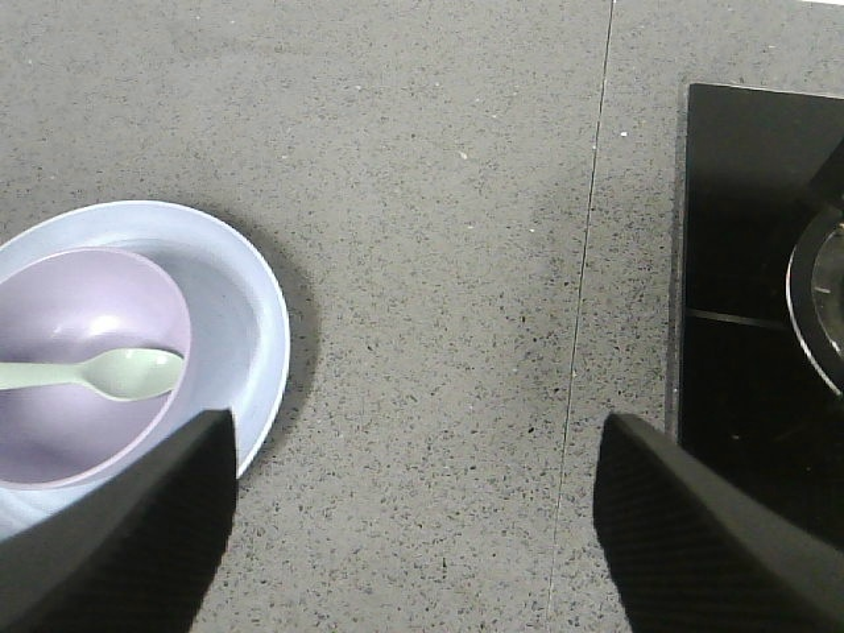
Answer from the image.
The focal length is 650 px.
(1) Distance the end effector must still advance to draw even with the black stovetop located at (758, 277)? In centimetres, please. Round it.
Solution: Roughly 28 centimetres.
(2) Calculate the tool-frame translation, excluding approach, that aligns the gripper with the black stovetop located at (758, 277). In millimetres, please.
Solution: 210 millimetres to the right; 64 millimetres down.
